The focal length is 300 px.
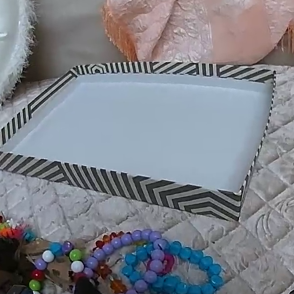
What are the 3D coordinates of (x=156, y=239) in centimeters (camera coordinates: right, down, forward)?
(0.7, 6.9, 22.0)

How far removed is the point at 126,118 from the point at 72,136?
0.246ft

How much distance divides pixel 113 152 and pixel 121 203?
0.077 meters

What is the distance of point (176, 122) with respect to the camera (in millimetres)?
368

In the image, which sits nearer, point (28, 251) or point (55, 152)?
point (28, 251)

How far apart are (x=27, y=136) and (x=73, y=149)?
0.106m

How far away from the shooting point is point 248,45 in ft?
1.474

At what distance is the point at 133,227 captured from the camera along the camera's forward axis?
25.9 centimetres

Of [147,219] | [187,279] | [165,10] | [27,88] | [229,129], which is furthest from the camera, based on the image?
[27,88]

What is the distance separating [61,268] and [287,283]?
0.566 feet

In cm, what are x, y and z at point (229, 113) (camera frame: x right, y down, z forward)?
(10.1, -4.3, 36.3)

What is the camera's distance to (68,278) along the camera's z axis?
20.8 centimetres

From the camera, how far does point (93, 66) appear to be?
0.499 meters

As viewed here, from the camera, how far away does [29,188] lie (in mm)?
336

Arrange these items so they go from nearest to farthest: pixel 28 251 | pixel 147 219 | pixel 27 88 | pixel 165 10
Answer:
pixel 28 251 < pixel 147 219 < pixel 165 10 < pixel 27 88

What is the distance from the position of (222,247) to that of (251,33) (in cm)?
35.3

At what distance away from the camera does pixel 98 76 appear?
0.504m

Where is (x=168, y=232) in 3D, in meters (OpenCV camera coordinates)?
(0.018, 0.071, 0.247)

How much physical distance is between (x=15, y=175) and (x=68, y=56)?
1.159 feet

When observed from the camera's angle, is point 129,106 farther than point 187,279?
Yes

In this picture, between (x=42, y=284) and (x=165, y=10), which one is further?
(x=165, y=10)

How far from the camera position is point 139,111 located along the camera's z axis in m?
0.405
